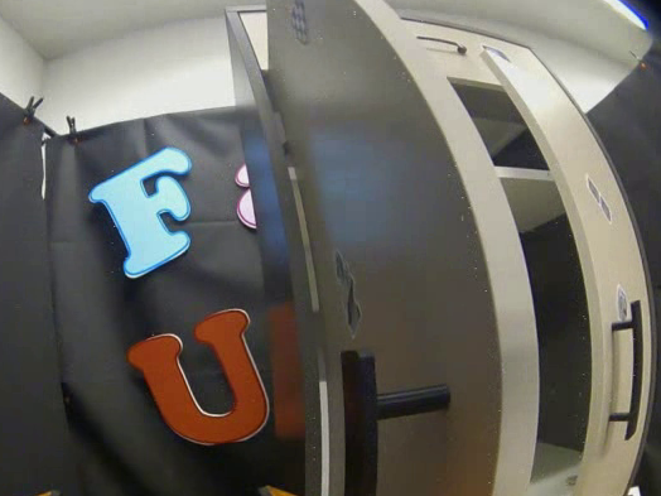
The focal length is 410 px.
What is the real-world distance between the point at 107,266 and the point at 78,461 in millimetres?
534

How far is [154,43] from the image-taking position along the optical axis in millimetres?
1329

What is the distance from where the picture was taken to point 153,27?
136.5 cm

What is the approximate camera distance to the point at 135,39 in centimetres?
133.1

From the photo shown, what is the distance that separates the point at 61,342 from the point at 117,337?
13.2cm

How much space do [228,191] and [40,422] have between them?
717mm

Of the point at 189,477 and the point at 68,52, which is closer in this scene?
the point at 189,477

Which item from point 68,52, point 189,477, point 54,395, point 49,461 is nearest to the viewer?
point 49,461

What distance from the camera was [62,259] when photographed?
0.760m

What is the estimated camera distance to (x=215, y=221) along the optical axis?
0.885m

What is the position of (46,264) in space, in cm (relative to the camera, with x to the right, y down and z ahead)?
(-62.2, 2.3, 73.2)

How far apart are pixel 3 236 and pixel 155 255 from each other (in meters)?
0.342

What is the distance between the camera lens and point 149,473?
70.5 cm

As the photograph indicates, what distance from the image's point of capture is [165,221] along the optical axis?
0.862 meters

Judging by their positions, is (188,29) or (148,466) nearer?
(148,466)

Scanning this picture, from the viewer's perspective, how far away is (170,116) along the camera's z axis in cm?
93.9

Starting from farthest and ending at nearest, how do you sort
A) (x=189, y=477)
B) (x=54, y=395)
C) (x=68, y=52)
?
(x=68, y=52) → (x=189, y=477) → (x=54, y=395)

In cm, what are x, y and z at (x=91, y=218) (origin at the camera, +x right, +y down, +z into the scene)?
(-54.9, -9.5, 82.7)

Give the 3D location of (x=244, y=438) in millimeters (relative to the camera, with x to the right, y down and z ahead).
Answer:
(-163, 468, 775)

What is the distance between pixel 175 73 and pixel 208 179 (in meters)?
0.707

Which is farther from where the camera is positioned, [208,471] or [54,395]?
[208,471]

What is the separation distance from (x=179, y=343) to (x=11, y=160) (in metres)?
0.605

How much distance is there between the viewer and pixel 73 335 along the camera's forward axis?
28.36 inches
